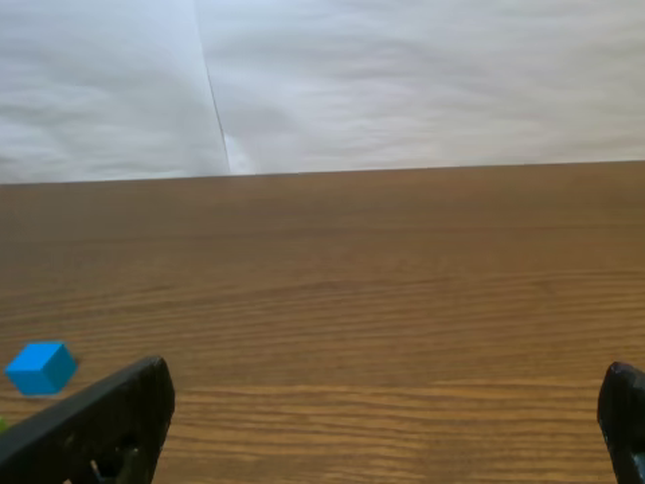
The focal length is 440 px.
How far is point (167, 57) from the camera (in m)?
0.56
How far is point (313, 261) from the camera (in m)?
0.45
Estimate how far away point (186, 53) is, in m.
0.55
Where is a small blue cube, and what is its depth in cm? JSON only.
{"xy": [42, 369], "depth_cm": 30.6}
